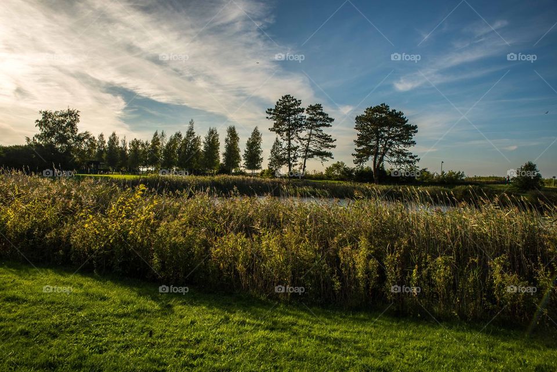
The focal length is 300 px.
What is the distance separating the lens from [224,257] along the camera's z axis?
7426 millimetres

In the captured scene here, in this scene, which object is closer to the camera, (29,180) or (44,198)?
(44,198)

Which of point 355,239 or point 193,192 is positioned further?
point 193,192

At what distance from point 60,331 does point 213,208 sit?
20.7 ft

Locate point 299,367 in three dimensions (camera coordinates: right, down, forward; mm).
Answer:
(307, 2624, 4293)

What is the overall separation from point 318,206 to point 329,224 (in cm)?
116

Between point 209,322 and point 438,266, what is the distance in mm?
5044

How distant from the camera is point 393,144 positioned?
50250 millimetres

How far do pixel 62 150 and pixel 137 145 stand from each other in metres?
26.2

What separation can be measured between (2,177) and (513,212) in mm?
20951

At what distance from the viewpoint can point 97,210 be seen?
10820 mm

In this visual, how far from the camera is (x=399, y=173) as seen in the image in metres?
50.0

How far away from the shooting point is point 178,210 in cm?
1066

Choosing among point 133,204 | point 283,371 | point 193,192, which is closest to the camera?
point 283,371

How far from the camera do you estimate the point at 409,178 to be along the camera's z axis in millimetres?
50312

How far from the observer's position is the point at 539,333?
5.82 metres

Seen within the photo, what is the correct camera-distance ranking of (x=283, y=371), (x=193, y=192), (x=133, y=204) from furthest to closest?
(x=193, y=192)
(x=133, y=204)
(x=283, y=371)

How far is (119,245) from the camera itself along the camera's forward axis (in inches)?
306

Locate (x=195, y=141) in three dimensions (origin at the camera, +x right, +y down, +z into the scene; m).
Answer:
(-17.84, -9.57, 63.47)

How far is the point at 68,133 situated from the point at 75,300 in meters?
58.1

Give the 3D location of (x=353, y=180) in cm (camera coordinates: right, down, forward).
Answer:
(1264, -88, 4981)

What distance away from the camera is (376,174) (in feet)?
164

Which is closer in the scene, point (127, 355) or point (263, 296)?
point (127, 355)
